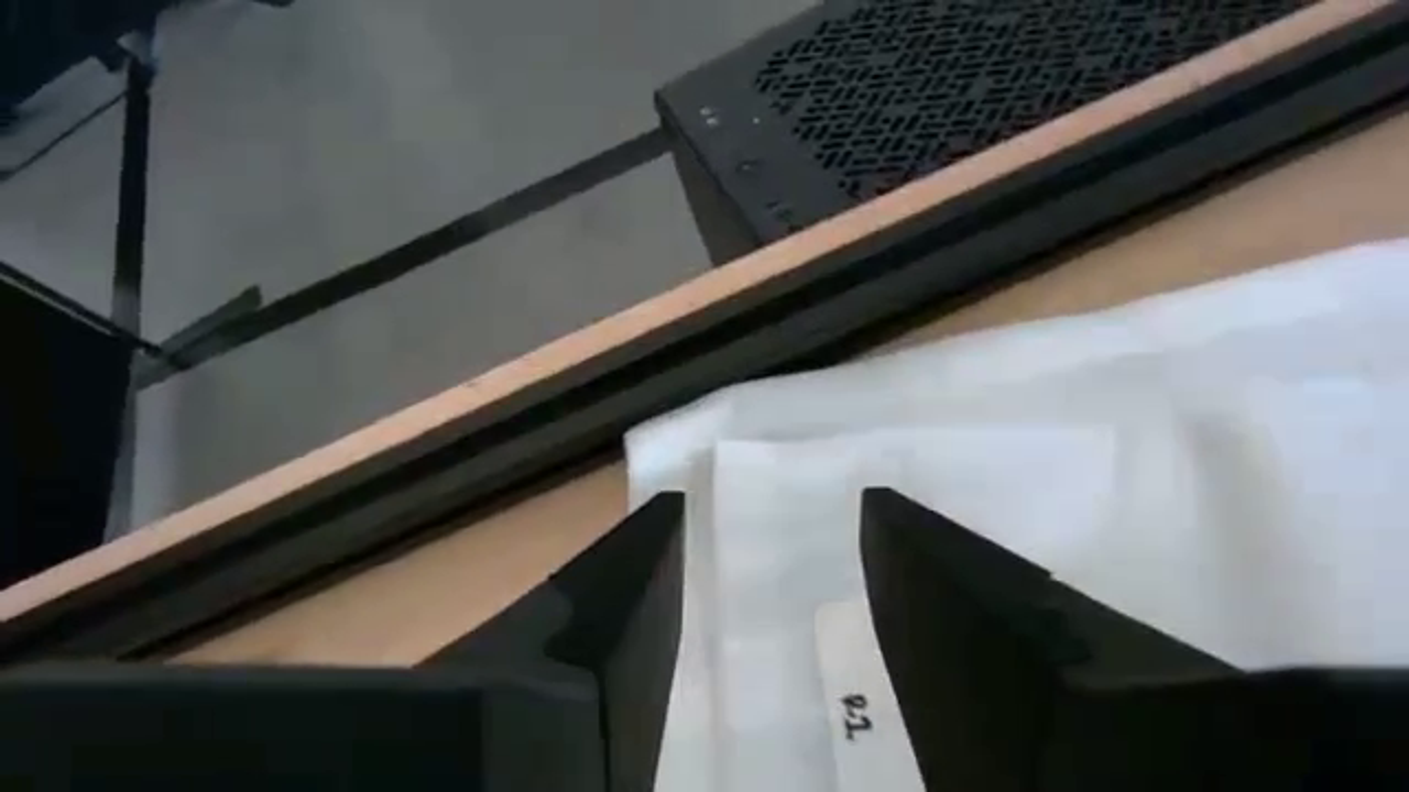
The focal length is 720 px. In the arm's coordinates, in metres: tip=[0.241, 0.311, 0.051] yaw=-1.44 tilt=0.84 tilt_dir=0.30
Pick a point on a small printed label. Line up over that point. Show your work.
Small printed label: at (872, 755)
Where the gripper would land: (802, 604)
Offset right in the image ≈ 0.012 m
Offset up in the image ≈ -0.030 m
Image right, in the arm's axes = (cos(yaw), sin(yaw)) = (cos(-1.44), sin(-1.44)) = (0.130, -0.991)
Image up, in the arm's axes = (-sin(yaw), cos(yaw)) = (0.991, 0.130)
Move = offset right × image right + offset up × image up = 0.012 × (0.130, -0.991) + (-0.030) × (0.991, 0.130) = (-0.028, -0.016) m
Goal = tip + move = (0.241, 0.311) + (-0.028, -0.016) = (0.213, 0.295) m
Distance to move = √((-0.028)² + (-0.016)²) = 0.032 m
Already lined up (within 0.02 m)? 0.032 ≥ 0.02, so no
